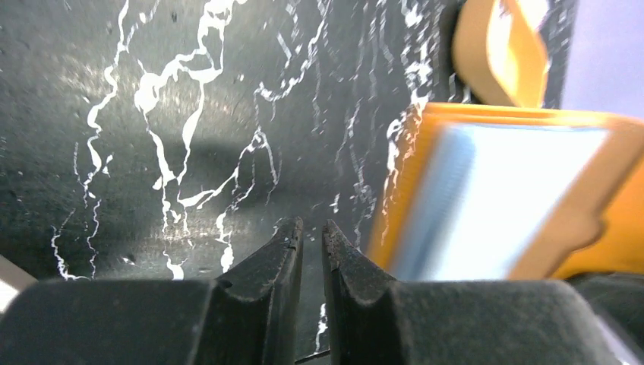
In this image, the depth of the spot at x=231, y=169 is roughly 8.3 in.
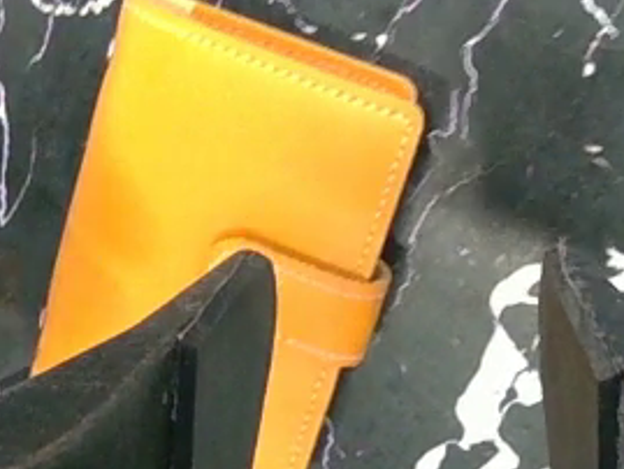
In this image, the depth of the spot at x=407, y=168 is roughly 8.6 in.
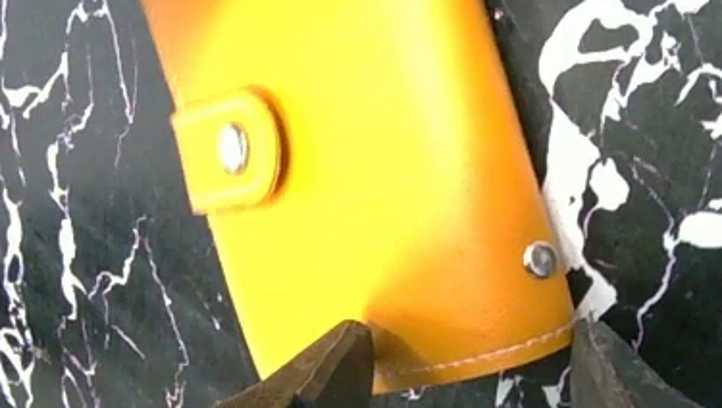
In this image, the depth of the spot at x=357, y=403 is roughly 5.4 in.
